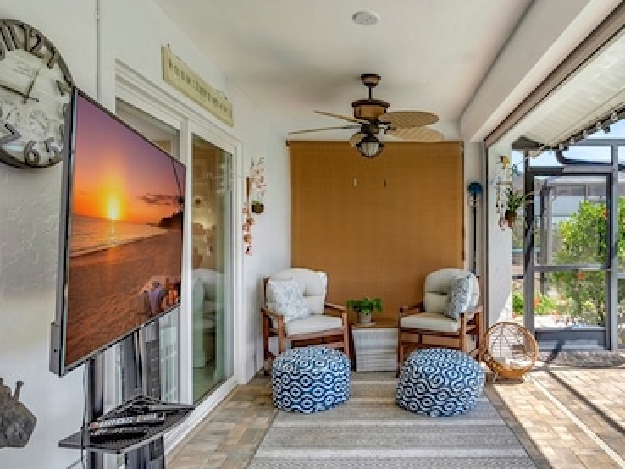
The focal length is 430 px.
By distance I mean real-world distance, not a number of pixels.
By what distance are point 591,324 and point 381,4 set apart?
4281 millimetres

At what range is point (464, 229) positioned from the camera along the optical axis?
4.74 metres

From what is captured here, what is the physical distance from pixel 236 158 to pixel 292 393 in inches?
82.9

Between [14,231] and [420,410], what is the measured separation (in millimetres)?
2676

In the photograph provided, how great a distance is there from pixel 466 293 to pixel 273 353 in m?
1.94

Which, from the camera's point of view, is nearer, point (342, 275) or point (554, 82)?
point (554, 82)

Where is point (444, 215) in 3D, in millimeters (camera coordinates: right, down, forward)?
(1583, -214, 4797)

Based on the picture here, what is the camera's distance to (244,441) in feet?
9.76

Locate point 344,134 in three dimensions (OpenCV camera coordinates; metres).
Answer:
(0.44, -1.19, 5.09)

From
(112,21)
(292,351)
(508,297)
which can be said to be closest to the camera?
(112,21)

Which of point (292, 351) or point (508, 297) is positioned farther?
point (508, 297)

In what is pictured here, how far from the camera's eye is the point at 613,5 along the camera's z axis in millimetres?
1755

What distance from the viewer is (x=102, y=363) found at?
72.8 inches

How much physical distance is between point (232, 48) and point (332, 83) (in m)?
0.97

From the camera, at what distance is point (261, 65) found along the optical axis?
3.53 metres

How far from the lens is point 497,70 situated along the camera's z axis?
3.09 meters

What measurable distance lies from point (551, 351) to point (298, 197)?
3.46m

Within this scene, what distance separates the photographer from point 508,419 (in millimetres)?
2947

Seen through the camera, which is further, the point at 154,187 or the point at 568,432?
the point at 568,432

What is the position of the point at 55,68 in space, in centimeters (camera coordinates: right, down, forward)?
(-97, -64, 187)

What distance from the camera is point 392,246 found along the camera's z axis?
16.1 ft

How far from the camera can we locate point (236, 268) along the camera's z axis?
4011mm

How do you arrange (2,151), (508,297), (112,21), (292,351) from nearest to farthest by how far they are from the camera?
(2,151) < (112,21) < (292,351) < (508,297)
